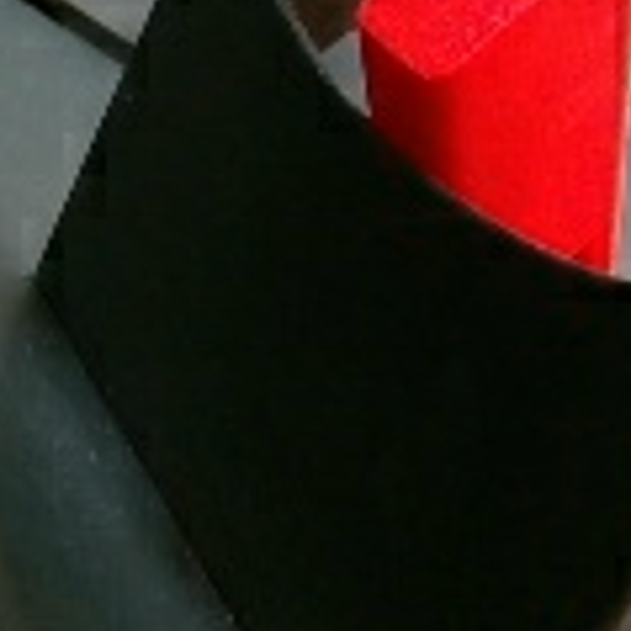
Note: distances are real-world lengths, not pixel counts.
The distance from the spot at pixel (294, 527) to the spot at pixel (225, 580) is 14 mm.
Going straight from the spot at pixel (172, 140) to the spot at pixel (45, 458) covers 49 mm.
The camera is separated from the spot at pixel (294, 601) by 121 mm.
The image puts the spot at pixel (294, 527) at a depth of 123 mm.
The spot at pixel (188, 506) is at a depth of 137 mm.
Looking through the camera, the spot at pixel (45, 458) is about 127 mm away.
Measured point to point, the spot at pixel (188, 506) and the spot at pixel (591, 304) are 70 mm apart.
